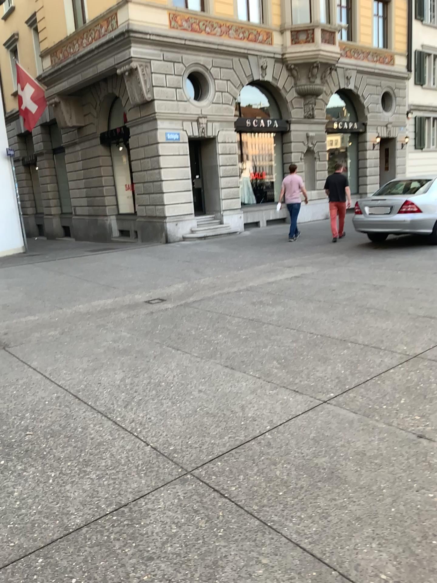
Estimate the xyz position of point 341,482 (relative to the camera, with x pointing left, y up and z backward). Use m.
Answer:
(-0.59, -0.93, -2.34)

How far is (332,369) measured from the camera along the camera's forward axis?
12.4 feet

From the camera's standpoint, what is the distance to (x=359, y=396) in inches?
128

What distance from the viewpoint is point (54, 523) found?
2.23 m

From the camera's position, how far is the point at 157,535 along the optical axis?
6.87 ft

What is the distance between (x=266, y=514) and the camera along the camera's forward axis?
7.07 feet

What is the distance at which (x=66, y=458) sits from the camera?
279 centimetres

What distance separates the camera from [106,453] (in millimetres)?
2783

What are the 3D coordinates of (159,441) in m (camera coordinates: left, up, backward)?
(0.35, -0.89, -2.86)

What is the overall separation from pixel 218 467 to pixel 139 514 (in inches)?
19.4

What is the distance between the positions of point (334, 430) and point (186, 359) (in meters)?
1.73

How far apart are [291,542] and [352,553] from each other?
9.6 inches

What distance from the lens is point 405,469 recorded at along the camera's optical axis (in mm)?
2400

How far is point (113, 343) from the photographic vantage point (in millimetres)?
4879

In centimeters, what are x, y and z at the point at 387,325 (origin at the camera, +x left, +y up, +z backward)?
(-161, -35, -468)

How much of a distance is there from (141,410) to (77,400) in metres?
0.57

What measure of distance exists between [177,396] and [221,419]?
515mm
